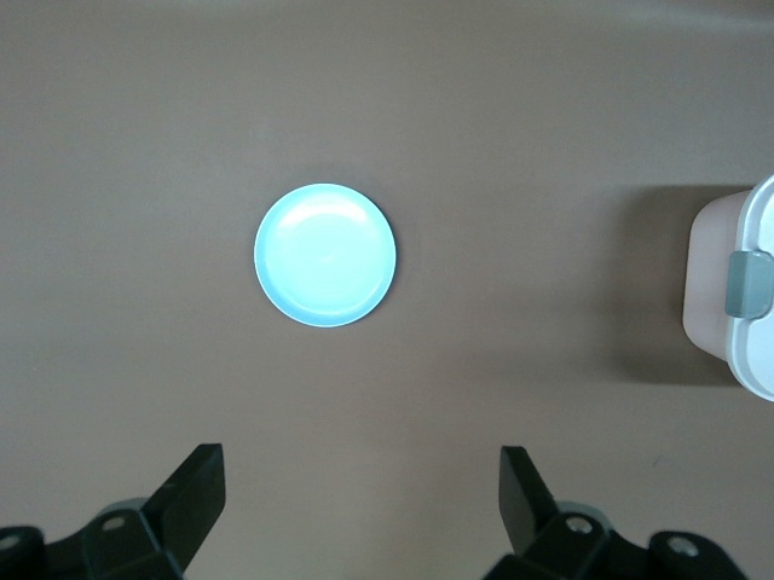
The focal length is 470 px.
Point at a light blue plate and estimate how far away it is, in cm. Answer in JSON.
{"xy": [324, 255], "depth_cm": 61.9}
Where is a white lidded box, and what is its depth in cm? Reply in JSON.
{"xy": [738, 284], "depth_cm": 45.1}
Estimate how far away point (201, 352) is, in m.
0.652
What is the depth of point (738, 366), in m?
0.463
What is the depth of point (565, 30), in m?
0.572
